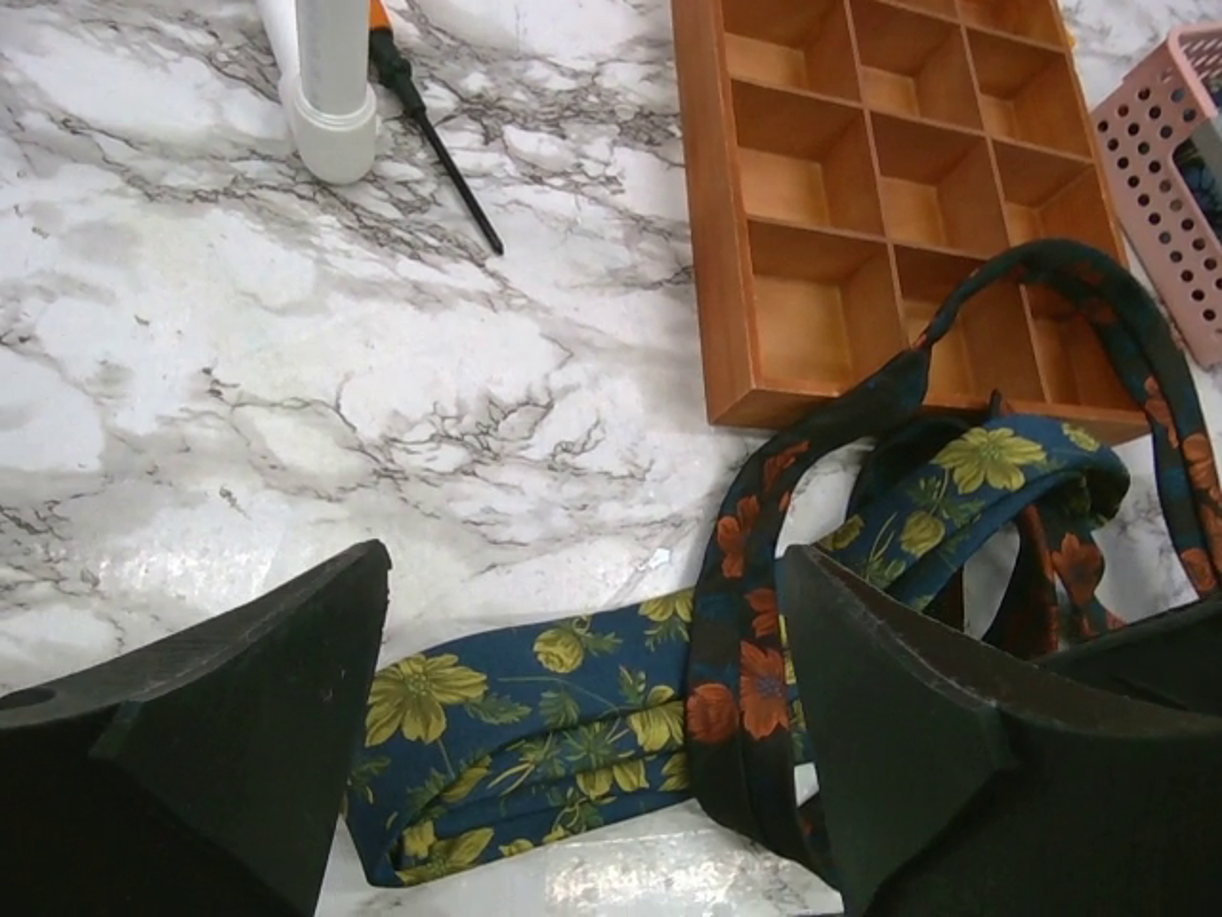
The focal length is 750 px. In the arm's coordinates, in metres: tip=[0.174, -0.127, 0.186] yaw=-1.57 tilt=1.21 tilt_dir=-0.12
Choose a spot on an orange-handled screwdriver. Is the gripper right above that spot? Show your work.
Orange-handled screwdriver: at (392, 65)
Going straight down, the gripper lands at: (483, 634)
Offset right in the image: about -0.057 m
Offset up in the image: about 0.269 m
Image right, in the arm's axes = (cos(yaw), sin(yaw)) = (cos(-1.57), sin(-1.57)) = (0.001, -1.000)
Image up, in the arm's axes = (-sin(yaw), cos(yaw)) = (1.000, 0.001)
Move = offset right * image right + offset up * image up = -0.057 * (0.001, -1.000) + 0.269 * (1.000, 0.001) = (0.269, 0.057) m
Goal = tip + move = (0.174, -0.127) + (0.269, 0.057) = (0.443, -0.070) m
Length of the move = sqrt(0.269^2 + 0.057^2) = 0.275 m
Lined up (within 0.02 m)? 0.275 >= 0.02, so no
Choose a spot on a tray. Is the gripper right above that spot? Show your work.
Tray: at (875, 144)
Going straight down, the gripper lands at: (483, 634)
Offset right in the image: about 0.211 m
Offset up in the image: about 0.284 m
Image right, in the arm's axes = (cos(yaw), sin(yaw)) = (cos(-1.57), sin(-1.57)) = (0.001, -1.000)
Image up, in the arm's axes = (-sin(yaw), cos(yaw)) = (1.000, 0.001)
Move = offset right * image right + offset up * image up = 0.211 * (0.001, -1.000) + 0.284 * (1.000, 0.001) = (0.284, -0.211) m
Goal = tip + move = (0.174, -0.127) + (0.284, -0.211) = (0.458, -0.338) m
Length of the move = sqrt(0.284^2 + (-0.211)^2) = 0.354 m
Lined up (within 0.02 m)? 0.354 >= 0.02, so no
